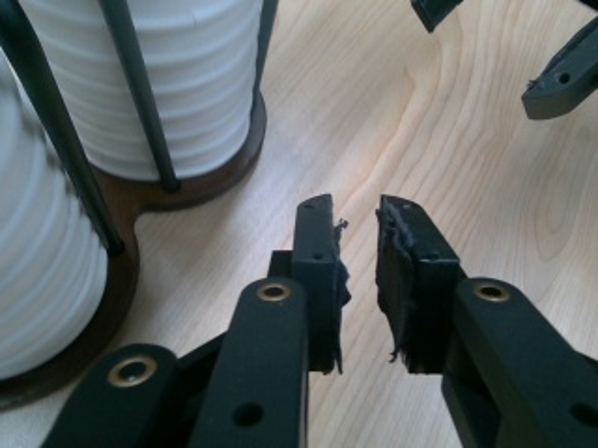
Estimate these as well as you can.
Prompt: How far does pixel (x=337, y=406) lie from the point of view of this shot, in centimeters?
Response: 17.4

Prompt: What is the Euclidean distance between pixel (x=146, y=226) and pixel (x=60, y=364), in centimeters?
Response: 6.7

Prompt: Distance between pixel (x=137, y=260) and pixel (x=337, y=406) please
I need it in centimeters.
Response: 10.8

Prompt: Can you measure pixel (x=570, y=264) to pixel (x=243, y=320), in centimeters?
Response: 23.2

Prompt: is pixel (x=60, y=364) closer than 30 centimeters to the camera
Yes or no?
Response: yes

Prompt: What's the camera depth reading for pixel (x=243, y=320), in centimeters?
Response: 6.7

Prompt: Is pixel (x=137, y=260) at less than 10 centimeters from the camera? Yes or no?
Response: no

